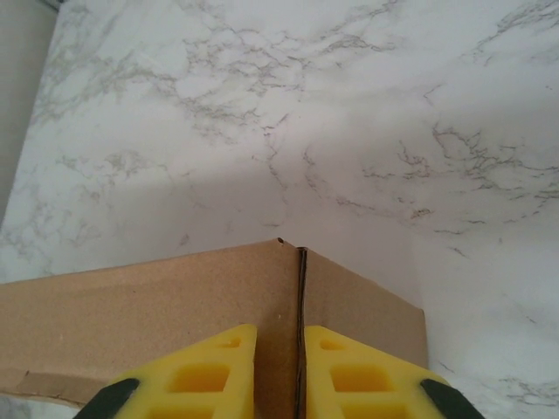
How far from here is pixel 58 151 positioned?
541 millimetres

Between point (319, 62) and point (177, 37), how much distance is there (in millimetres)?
223

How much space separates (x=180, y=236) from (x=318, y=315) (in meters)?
0.279

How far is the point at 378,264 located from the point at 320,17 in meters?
0.230

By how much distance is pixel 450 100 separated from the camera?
0.237 meters

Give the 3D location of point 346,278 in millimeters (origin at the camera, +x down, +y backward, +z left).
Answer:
(23, -118, -23)

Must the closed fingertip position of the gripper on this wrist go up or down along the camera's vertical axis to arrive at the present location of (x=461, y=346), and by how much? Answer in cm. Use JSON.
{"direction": "down", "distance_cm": 4.4}

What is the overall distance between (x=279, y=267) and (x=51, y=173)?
577 millimetres

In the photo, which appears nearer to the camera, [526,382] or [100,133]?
[526,382]

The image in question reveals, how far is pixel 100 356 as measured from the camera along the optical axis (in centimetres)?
13.0

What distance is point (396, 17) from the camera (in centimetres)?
27.2

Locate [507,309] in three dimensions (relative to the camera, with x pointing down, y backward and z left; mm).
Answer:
(56, -196, -132)

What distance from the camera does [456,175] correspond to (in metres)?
0.225

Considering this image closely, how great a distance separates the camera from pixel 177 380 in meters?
0.068

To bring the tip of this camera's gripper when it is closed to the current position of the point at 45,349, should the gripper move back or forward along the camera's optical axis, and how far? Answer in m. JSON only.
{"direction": "forward", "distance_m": 0.063}

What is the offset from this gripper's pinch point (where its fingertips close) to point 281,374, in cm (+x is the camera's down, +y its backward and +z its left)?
(0.4, 0.8, 0.0)

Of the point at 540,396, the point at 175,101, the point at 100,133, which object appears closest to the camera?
the point at 540,396

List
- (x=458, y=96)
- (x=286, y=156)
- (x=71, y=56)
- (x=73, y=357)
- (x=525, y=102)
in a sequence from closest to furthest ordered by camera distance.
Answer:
(x=73, y=357) < (x=525, y=102) < (x=458, y=96) < (x=286, y=156) < (x=71, y=56)

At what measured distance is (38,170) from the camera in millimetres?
563

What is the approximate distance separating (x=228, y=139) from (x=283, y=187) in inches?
3.50

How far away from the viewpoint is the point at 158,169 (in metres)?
0.394

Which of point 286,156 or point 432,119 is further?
point 286,156

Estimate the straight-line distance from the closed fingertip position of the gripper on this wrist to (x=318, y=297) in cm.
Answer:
1.7

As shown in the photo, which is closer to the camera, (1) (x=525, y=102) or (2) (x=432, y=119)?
(1) (x=525, y=102)

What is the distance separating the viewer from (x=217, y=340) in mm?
81

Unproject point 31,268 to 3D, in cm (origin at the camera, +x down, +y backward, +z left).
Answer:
(8.4, -50.8, 36.9)

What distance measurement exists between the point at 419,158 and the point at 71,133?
1.703 feet
